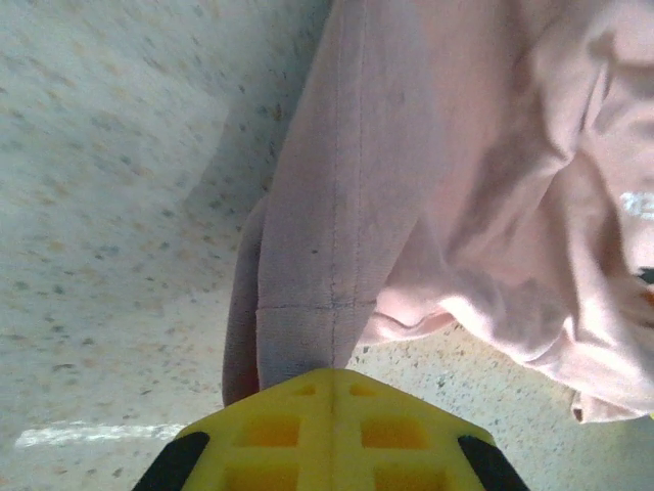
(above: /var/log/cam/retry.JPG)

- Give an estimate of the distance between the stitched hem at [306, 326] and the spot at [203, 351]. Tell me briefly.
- Looks like 74 millimeters.
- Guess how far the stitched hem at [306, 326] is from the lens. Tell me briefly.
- Looks like 92 millimeters.
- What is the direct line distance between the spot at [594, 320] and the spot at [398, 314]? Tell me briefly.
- About 139 millimeters.
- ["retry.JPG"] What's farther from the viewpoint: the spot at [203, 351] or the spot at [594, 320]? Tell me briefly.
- The spot at [594, 320] is more distant.
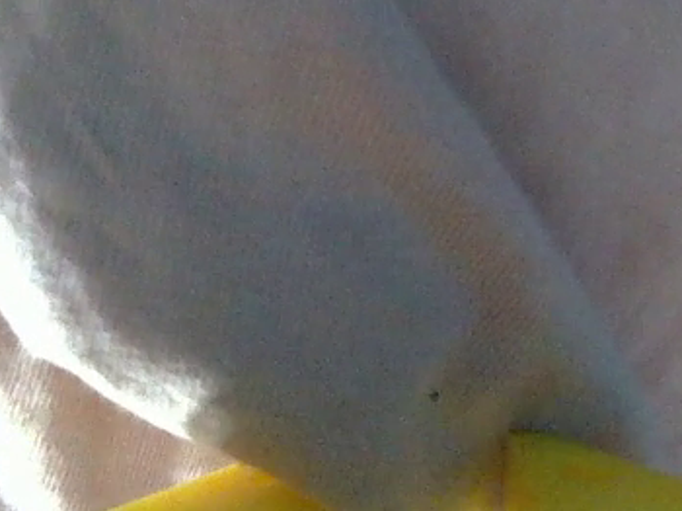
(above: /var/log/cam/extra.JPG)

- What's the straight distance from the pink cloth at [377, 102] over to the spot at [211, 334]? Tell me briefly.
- 27 millimeters or so.
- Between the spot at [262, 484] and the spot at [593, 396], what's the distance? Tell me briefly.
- approx 37 millimeters
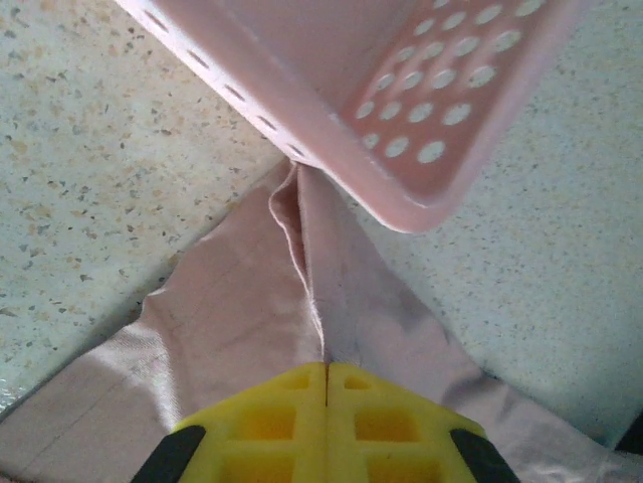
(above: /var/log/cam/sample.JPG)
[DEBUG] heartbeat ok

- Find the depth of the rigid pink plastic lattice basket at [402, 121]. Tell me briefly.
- 136 millimeters or so.
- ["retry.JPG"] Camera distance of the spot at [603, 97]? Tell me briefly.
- Maybe 171 millimeters.
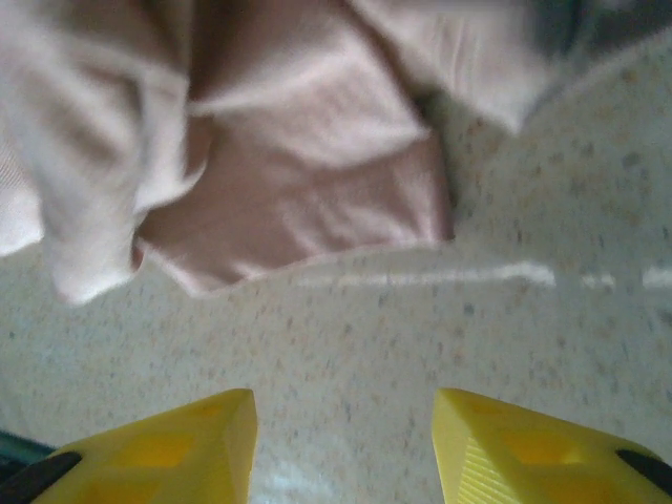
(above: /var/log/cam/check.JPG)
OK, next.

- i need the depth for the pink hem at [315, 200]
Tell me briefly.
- About 134 millimeters from the camera.
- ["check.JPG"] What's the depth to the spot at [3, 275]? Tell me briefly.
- Roughly 256 millimeters from the viewpoint.
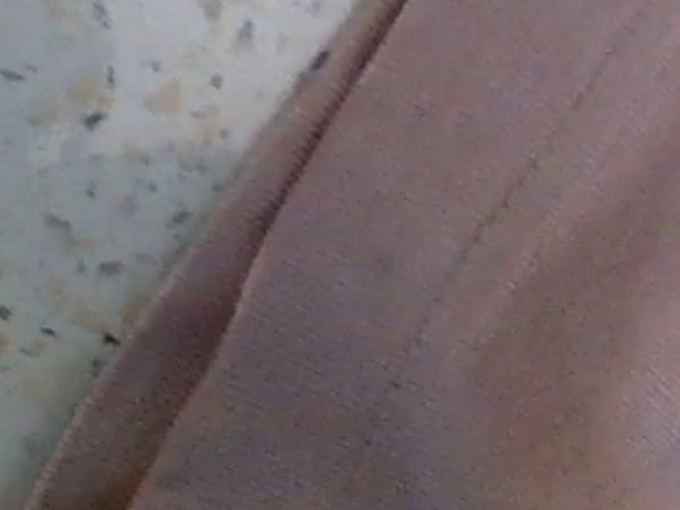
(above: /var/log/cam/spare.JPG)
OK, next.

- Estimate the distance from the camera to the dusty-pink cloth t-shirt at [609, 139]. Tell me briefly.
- Around 98 millimeters.
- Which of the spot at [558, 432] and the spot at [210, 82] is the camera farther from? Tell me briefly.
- The spot at [558, 432], I'd say.
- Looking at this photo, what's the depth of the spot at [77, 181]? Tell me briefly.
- 80 millimeters from the camera.
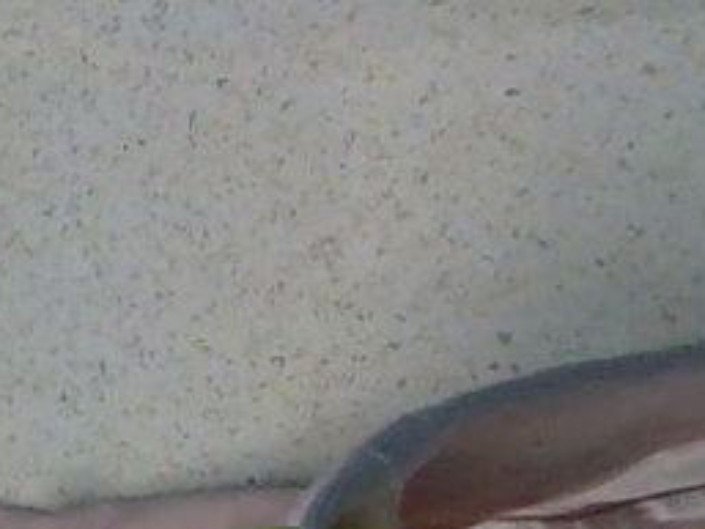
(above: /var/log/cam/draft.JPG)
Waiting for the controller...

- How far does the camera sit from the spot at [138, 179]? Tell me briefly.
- Roughly 391 millimeters.
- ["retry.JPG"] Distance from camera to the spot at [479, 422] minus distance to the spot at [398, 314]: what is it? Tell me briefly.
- The spot at [479, 422] is farther by 98 millimeters.
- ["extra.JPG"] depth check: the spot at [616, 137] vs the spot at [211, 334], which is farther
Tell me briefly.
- The spot at [616, 137] is further.
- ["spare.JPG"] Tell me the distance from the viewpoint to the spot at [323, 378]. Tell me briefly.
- 92 millimeters, roughly.
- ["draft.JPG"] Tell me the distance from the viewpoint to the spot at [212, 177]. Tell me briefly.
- Looks like 371 millimeters.
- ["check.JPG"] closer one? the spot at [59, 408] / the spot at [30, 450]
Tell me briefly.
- The spot at [59, 408] is nearer.
